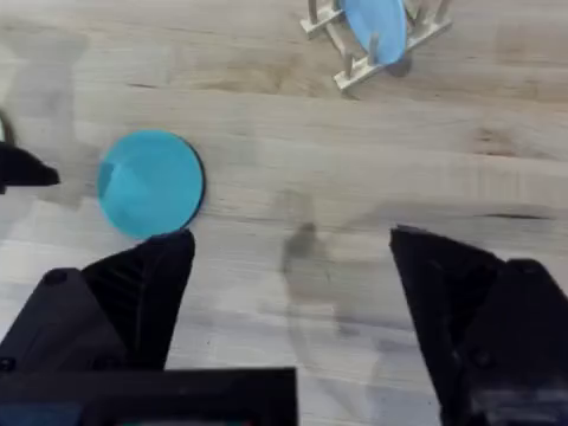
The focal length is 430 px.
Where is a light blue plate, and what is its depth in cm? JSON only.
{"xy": [150, 179], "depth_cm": 45.6}
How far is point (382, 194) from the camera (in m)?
0.43
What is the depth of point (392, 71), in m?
0.44
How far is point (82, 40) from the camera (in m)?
0.48
